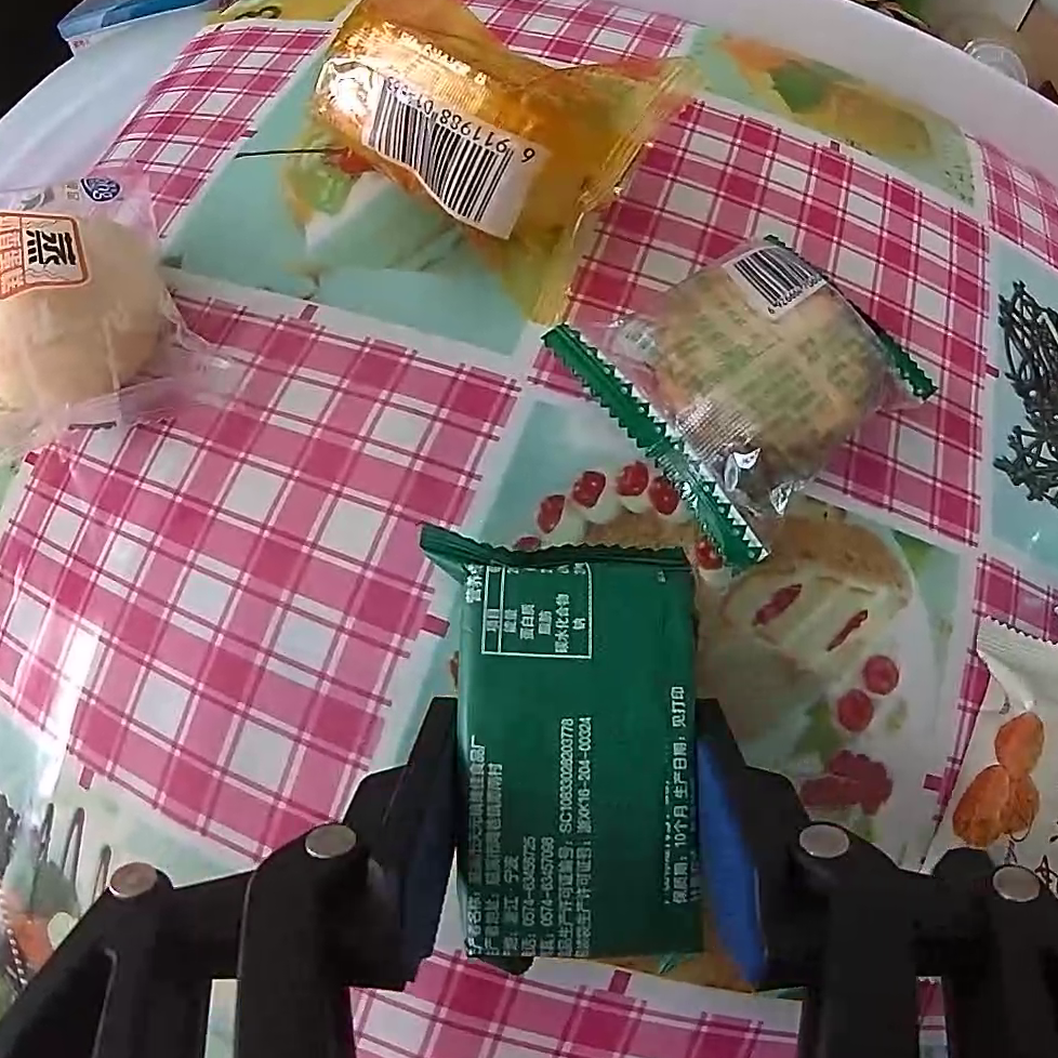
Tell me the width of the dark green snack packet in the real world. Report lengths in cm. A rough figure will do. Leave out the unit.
4

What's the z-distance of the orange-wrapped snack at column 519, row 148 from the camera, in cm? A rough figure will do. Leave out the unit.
13

